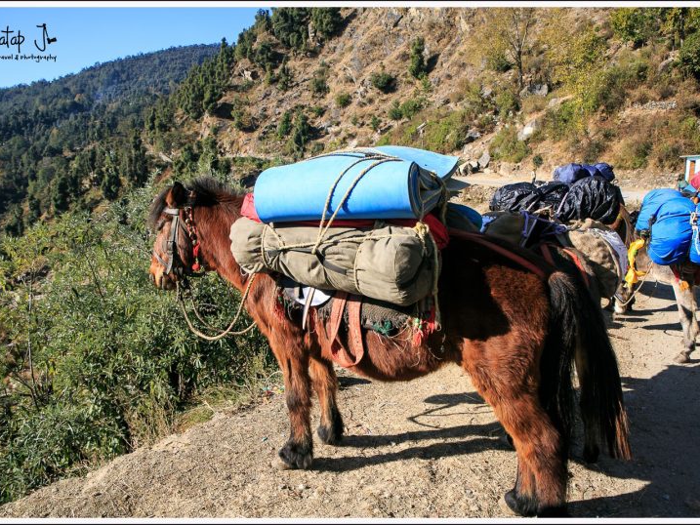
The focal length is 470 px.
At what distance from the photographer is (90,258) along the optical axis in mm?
7314

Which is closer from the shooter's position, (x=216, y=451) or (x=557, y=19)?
(x=216, y=451)

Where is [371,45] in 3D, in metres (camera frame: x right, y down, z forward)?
(3.04, -30.53, 66.03)

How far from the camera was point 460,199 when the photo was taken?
19158 mm

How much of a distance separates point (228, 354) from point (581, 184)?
4.91m

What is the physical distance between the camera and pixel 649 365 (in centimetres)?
575

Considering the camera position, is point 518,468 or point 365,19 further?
point 365,19

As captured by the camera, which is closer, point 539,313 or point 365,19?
point 539,313

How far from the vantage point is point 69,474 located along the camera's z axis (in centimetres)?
508

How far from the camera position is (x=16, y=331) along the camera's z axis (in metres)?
7.30

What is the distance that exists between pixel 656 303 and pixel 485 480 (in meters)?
6.63

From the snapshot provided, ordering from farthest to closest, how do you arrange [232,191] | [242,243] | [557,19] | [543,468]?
1. [557,19]
2. [232,191]
3. [242,243]
4. [543,468]

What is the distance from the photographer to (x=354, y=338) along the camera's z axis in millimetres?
3123

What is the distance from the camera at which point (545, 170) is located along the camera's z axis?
84.7 ft

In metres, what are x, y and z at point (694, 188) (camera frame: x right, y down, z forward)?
(4.06, -0.87, 5.49)

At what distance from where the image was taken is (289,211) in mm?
3008

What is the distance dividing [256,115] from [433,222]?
2830 inches

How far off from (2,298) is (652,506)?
28.0ft

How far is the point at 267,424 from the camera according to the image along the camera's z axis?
462 centimetres

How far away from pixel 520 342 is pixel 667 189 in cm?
434

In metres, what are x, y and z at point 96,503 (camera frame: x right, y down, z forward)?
(-1.93, 1.83, 3.60)

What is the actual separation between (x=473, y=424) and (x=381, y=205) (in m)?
2.70

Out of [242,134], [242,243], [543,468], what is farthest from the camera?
[242,134]
